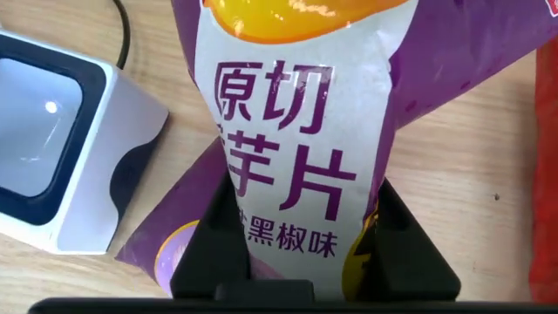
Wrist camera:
Query: Locate the scanner with one point. Don't guess: give "unknown" if it isn't shown.
Result: (52,149)
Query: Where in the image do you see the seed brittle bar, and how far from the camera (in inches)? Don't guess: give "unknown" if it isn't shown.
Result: unknown
Query: What's the depth to the spot at (15,173)? Roughly is fine.
Result: Looking through the camera, the spot at (15,173) is about 6in away.
